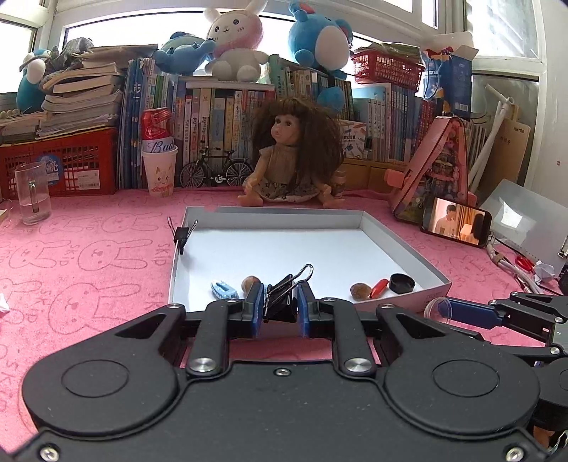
Query: The blue clip @ column 224, row 290 — depth?
[A] 0.118 metres [B] 1.133 metres [C] 0.533 metres [D] 0.251 metres
Result: [D]
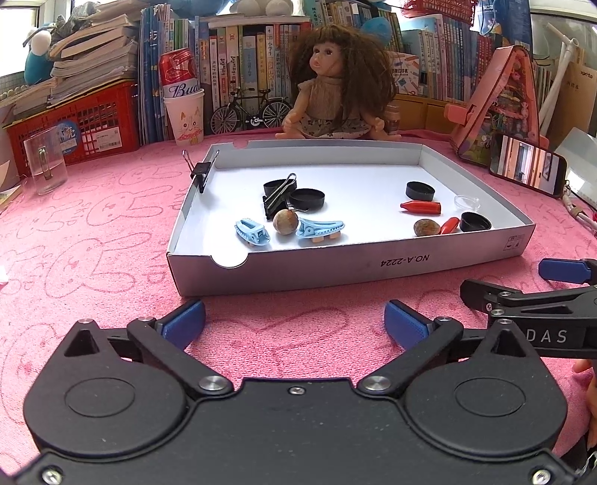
Query: The white tray @ column 336, row 268 — depth?
[A] 0.314 metres [B] 0.165 metres
Result: [B]
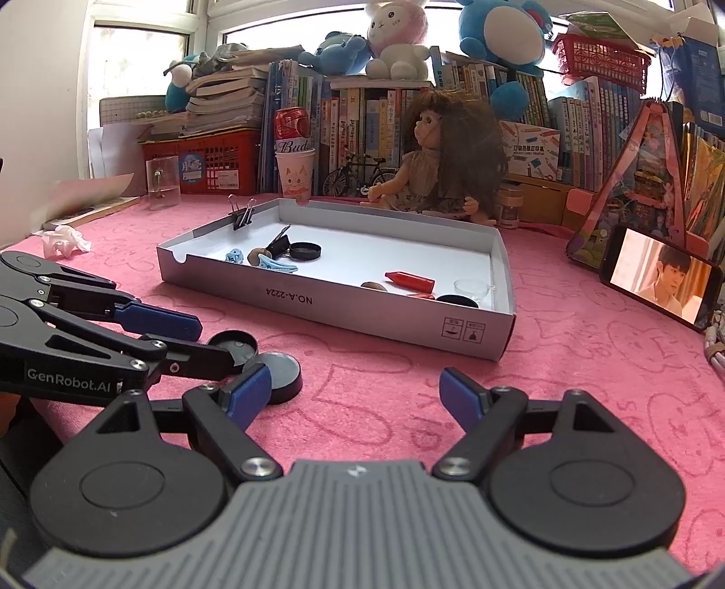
Query: The white box tray @ column 345, row 301 — depth?
[A] 0.345 metres [B] 0.221 metres [C] 0.539 metres
Result: [B]
